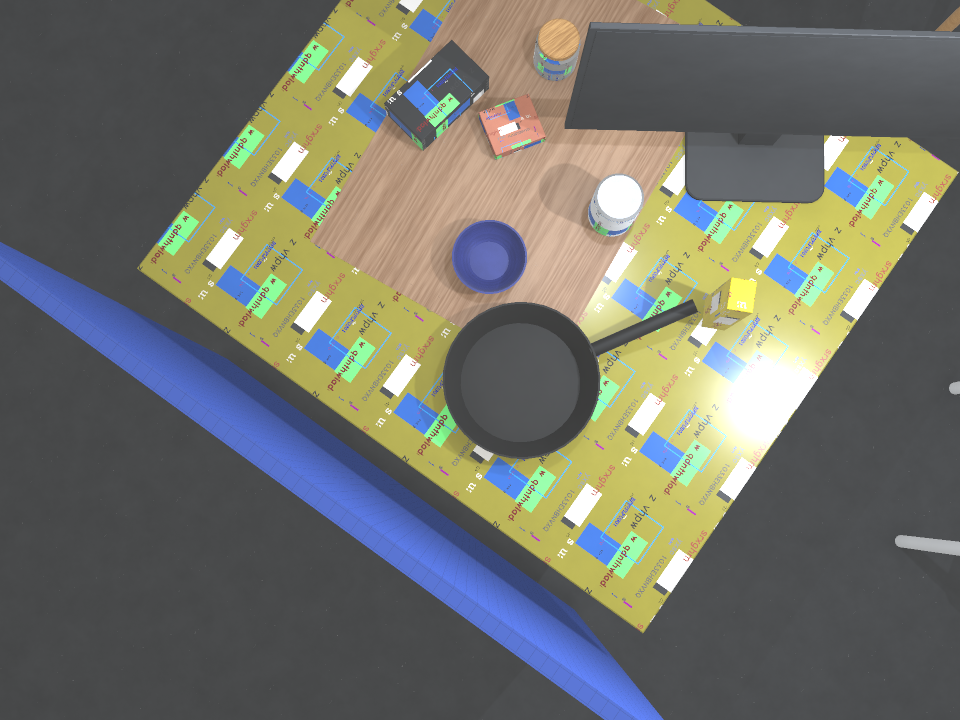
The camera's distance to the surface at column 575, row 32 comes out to 175 cm.
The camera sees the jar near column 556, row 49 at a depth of 174 cm.
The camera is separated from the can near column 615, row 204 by 170 cm.
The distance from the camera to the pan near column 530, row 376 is 178 cm.
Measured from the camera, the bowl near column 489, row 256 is 180 cm away.
